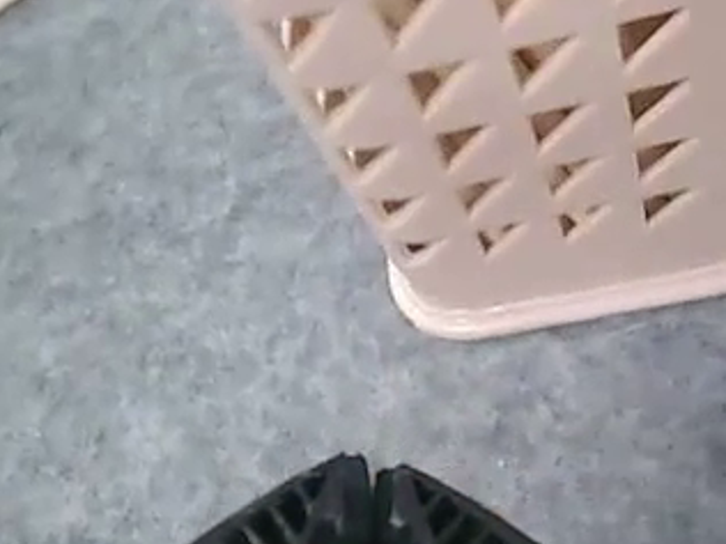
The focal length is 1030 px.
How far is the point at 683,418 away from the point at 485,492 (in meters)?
0.042

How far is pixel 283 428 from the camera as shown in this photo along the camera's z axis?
8.98 inches

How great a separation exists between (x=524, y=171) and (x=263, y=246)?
9.4 cm

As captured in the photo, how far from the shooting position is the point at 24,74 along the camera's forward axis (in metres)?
0.315

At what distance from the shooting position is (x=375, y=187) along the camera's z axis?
0.595 feet

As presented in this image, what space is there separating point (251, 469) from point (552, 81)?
11.3 cm

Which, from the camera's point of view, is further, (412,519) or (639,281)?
(639,281)

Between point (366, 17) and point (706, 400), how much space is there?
0.106m

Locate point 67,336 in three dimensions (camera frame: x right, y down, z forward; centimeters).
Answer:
(-7.2, 1.6, 26.0)

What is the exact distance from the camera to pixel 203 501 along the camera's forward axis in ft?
0.740

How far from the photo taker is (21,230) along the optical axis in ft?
0.929

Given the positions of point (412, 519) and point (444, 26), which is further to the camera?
point (444, 26)

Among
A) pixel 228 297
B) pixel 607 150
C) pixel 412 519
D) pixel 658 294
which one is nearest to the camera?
pixel 412 519

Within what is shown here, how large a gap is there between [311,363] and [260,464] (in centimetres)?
2.5

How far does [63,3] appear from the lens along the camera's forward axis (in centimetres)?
32.6

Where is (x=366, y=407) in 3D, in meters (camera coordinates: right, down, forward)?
(0.001, 0.029, 0.224)

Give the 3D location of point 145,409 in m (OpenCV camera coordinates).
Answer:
(-0.050, 0.032, 0.242)

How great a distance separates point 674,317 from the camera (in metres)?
0.211

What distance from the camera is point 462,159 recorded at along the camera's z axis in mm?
175

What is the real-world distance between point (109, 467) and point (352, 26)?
13.3 cm

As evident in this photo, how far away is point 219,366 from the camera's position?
0.242m

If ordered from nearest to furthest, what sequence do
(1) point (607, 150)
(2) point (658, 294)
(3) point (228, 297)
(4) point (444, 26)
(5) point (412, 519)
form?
(5) point (412, 519), (4) point (444, 26), (1) point (607, 150), (2) point (658, 294), (3) point (228, 297)

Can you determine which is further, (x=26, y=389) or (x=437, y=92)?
(x=26, y=389)
